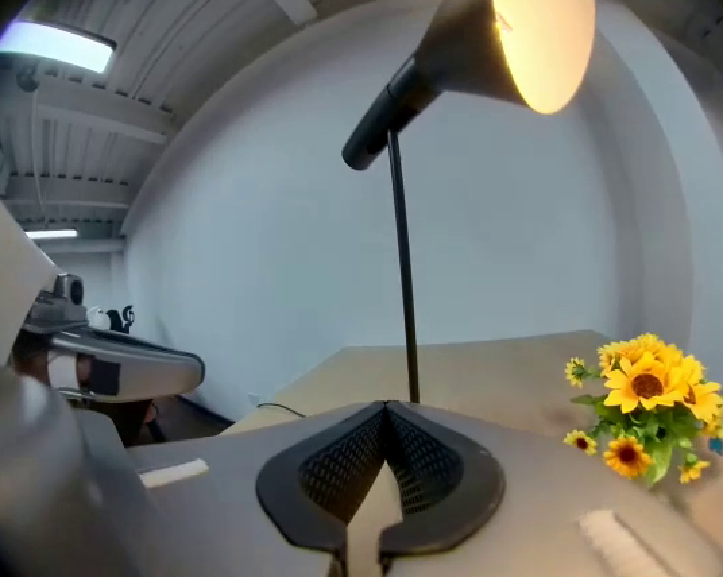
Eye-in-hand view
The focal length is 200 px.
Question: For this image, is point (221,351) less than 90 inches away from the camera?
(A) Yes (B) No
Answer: A

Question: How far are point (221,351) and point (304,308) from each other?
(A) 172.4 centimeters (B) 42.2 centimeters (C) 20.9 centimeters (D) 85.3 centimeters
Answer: D

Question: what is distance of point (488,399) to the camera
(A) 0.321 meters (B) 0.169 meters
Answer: A

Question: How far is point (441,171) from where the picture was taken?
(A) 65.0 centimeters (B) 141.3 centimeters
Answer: A

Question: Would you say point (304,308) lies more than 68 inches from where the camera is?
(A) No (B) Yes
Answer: A

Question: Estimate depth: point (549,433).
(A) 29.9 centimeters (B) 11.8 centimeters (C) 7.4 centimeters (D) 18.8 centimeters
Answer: D

